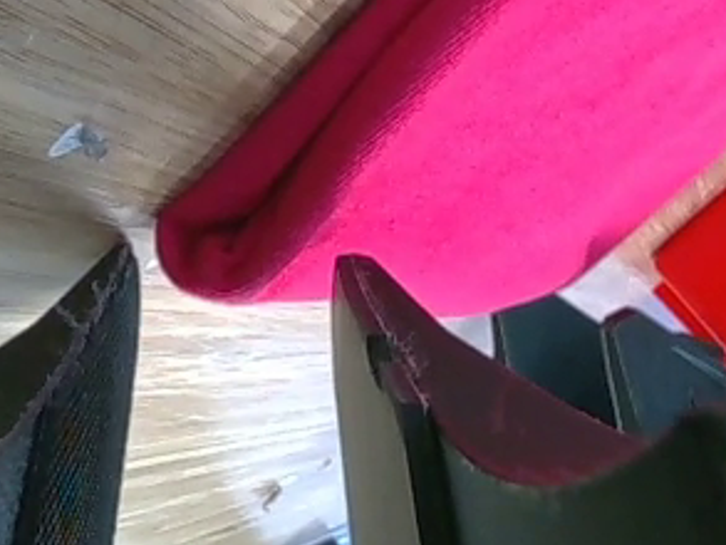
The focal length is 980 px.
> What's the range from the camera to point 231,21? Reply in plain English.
Along the camera's viewing axis, point 231,21 is 11.6 cm out.
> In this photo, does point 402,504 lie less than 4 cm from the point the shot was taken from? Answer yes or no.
No.
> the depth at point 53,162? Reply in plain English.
From the lens, point 53,162 is about 11.6 cm away.
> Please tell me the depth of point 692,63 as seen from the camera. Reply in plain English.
From the lens, point 692,63 is about 22.1 cm away.
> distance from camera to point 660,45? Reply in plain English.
The range from the camera to point 660,45 is 19.7 cm.
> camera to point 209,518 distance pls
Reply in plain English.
The range from the camera to point 209,518 is 35.3 cm.
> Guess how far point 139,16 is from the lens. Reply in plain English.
In camera coordinates, point 139,16 has a depth of 10.4 cm.
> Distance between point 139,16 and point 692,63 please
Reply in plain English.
The estimated distance from point 692,63 to point 139,16 is 15.4 cm.
